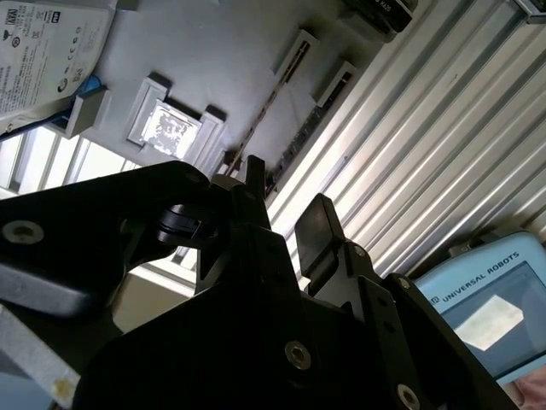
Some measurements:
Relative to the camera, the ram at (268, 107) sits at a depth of 26 centimeters.
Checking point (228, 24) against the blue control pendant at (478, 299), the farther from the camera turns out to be the blue control pendant at (478, 299).
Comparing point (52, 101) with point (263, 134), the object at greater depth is point (263, 134).
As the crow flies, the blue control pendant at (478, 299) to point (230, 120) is 29 centimeters.
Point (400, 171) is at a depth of 30 centimeters.
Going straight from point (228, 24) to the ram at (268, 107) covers 6 centimeters.
